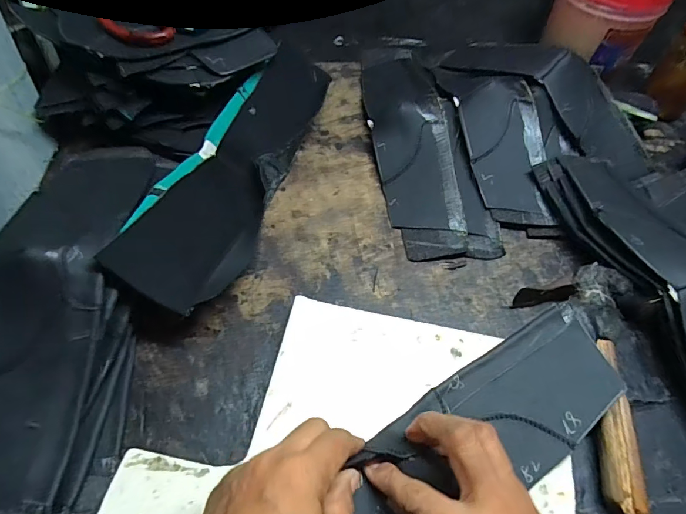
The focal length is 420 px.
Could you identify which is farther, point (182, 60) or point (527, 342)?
point (182, 60)

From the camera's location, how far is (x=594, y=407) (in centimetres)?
29.2

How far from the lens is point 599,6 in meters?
0.447

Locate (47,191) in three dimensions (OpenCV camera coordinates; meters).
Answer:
(-0.253, -0.056, 0.369)

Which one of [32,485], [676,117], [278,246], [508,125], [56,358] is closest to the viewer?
[32,485]

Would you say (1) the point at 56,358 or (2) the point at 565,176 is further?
(2) the point at 565,176

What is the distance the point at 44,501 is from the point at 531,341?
344 millimetres

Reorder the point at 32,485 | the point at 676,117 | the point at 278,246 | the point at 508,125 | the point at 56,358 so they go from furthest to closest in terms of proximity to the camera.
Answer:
the point at 676,117, the point at 508,125, the point at 278,246, the point at 56,358, the point at 32,485

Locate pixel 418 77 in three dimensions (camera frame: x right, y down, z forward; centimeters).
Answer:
(9.7, -22.8, 53.0)

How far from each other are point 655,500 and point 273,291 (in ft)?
1.093

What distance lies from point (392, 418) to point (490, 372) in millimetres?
83

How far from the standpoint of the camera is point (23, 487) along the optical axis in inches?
10.40

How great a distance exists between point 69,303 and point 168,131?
0.756 ft

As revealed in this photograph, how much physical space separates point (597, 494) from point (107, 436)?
35.3cm

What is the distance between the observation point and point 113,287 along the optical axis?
0.309 m

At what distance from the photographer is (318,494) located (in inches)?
8.15

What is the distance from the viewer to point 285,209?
0.431 metres

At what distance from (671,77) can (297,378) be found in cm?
55.3

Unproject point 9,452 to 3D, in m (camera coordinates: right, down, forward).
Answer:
(-0.208, 0.123, 0.270)

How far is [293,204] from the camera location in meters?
0.436

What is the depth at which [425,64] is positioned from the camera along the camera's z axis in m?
0.560

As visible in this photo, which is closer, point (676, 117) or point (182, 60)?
point (182, 60)

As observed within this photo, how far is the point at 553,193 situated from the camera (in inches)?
16.34
